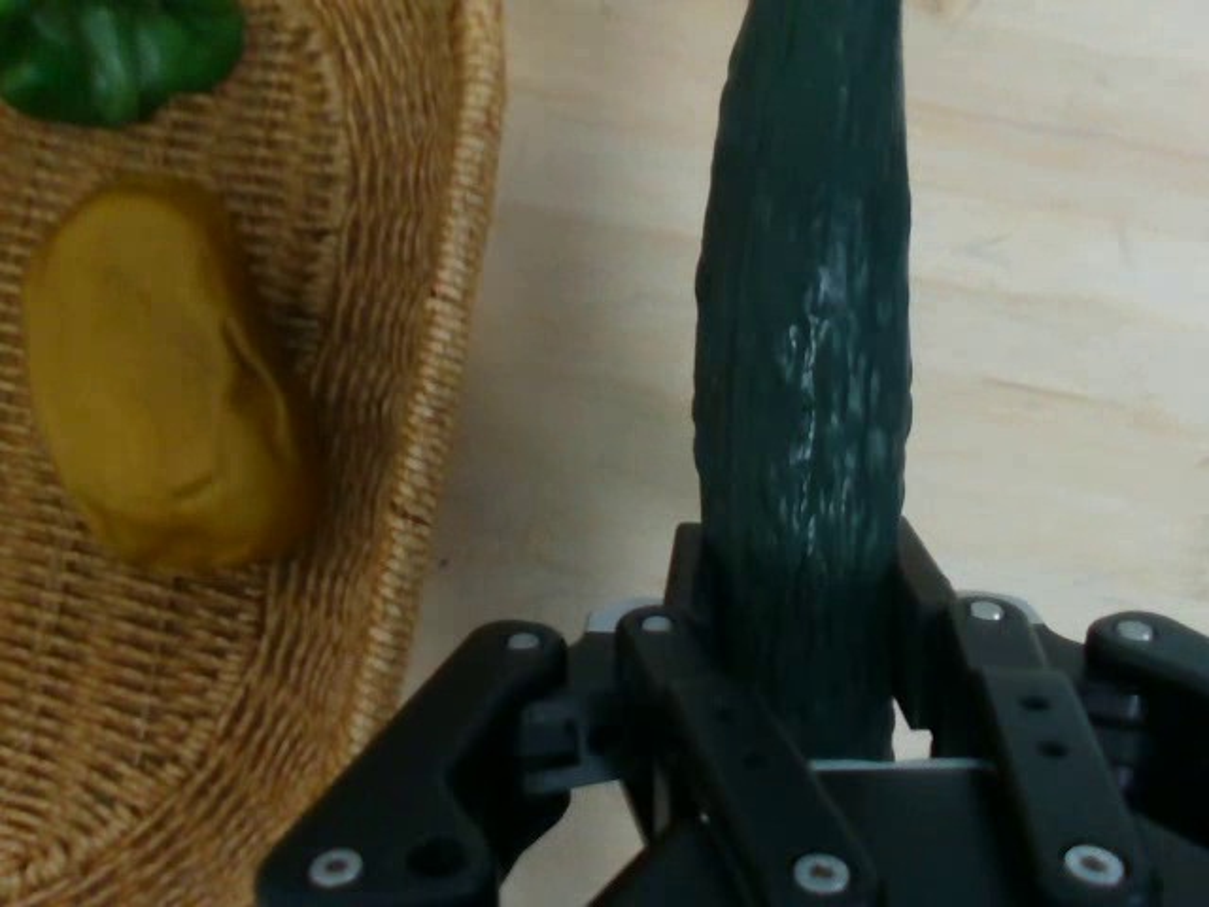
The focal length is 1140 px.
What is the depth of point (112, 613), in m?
0.30
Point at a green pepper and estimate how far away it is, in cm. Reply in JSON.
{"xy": [82, 61], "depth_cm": 27.4}
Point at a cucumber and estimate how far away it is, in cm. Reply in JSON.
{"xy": [803, 339], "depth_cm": 16.7}
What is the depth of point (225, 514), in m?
0.25
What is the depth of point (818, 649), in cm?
16.8
